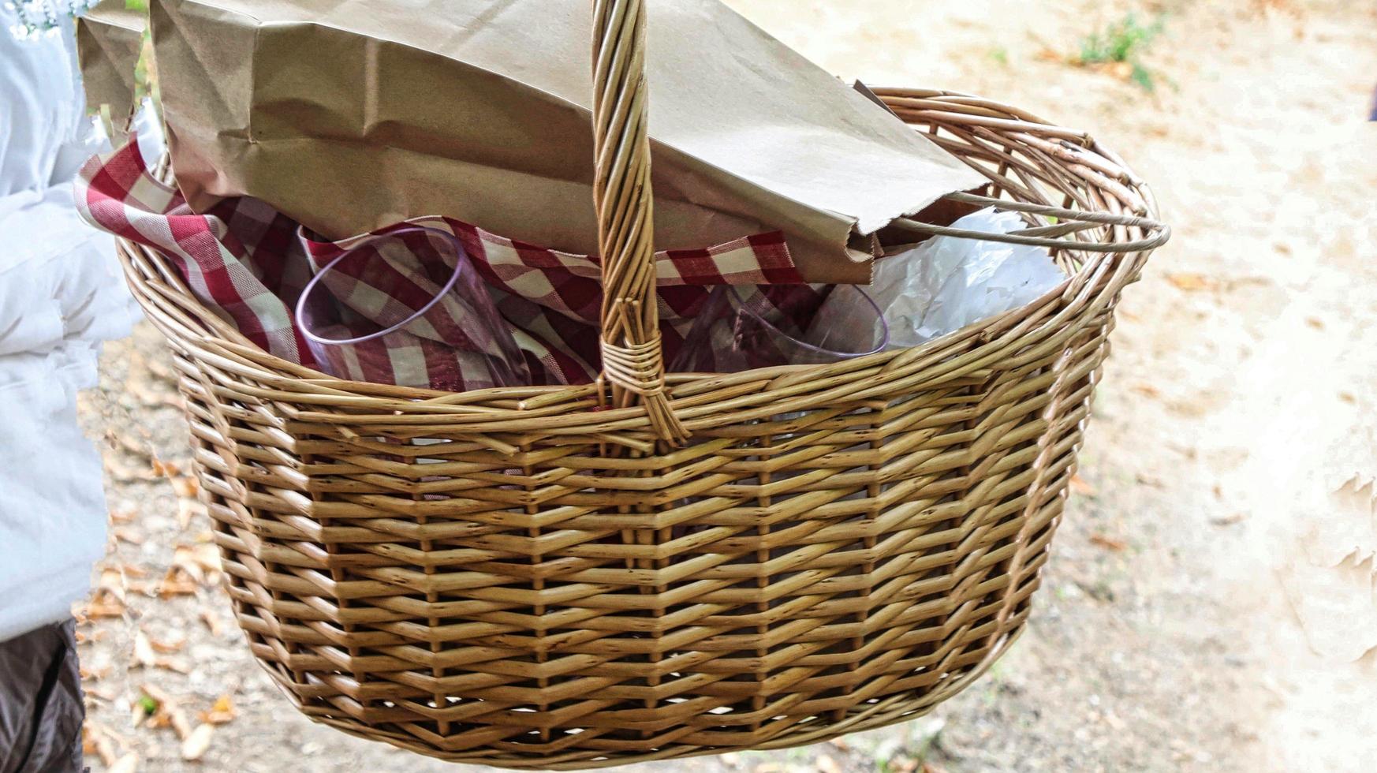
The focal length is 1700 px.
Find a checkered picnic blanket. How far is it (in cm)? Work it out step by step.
Location: (445, 354)
Edges: (81, 211), (803, 326)
Size in pixels = sqrt((803 - 81)**2 + (326 - 211)**2) = 731 px
Physical size ~ 31.1 cm
Depth = focal length * physical size / size in pixels = 1700 * 31.1 / 731 = 72.3 cm
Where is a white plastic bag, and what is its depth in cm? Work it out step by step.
Location: (952, 282)
Edges: (817, 324), (1046, 252)
Size in pixels = sqrt((1046 - 817)**2 + (324 - 252)**2) = 240 px
Physical size ~ 11.1 cm
Depth = focal length * physical size / size in pixels = 1700 * 11.1 / 240 = 78.6 cm
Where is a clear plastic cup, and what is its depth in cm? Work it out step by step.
Location: (406, 315)
Edges: (307, 284), (525, 359)
Size in pixels = sqrt((525 - 307)**2 + (359 - 284)**2) = 231 px
Physical size ~ 9.4 cm
Depth = focal length * physical size / size in pixels = 1700 * 9.4 / 231 = 69.2 cm
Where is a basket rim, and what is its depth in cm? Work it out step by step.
Location: (695, 386)
Edges: (184, 345), (1150, 212)
Size in pixels = sqrt((1150 - 184)**2 + (345 - 212)**2) = 975 px
Physical size ~ 39.6 cm
Depth = focal length * physical size / size in pixels = 1700 * 39.6 / 975 = 69.0 cm
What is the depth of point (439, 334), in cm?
67.7
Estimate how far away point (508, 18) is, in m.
0.70
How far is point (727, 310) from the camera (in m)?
0.70
